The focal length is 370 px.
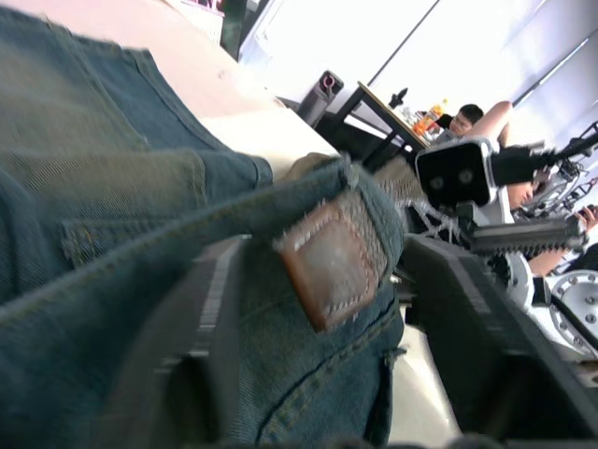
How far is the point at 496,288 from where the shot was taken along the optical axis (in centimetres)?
7.1

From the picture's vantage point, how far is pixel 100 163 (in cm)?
18.4

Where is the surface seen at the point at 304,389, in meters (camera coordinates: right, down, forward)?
(0.003, 0.068, 0.148)

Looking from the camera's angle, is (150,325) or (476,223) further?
(476,223)

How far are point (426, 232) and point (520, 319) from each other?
93mm

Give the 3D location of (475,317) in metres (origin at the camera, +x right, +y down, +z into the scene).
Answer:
(0.033, 0.018, 0.067)

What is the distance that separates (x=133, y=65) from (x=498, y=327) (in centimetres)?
34.6

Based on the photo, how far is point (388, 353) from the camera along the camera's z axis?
20.0 centimetres

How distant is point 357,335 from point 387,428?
1.89 inches

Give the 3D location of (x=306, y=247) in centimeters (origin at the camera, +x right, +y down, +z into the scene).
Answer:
(0.3, 0.7, 10.0)

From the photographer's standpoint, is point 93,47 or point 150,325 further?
point 93,47

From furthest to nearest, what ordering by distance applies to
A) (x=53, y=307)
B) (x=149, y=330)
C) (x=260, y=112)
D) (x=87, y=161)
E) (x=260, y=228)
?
(x=260, y=112), (x=87, y=161), (x=260, y=228), (x=53, y=307), (x=149, y=330)

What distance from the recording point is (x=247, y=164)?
0.914 ft

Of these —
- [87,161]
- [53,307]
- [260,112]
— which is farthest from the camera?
[260,112]

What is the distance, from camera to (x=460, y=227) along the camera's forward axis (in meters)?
0.185

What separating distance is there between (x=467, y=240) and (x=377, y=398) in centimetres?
9.3

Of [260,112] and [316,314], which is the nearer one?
[316,314]

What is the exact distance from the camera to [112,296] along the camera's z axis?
96 millimetres

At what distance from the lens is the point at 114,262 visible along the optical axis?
0.098 metres

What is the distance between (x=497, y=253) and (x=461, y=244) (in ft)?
0.070

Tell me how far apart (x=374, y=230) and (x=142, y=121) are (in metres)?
0.221

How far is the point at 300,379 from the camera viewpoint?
0.146 m

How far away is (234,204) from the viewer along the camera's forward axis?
4.49 inches
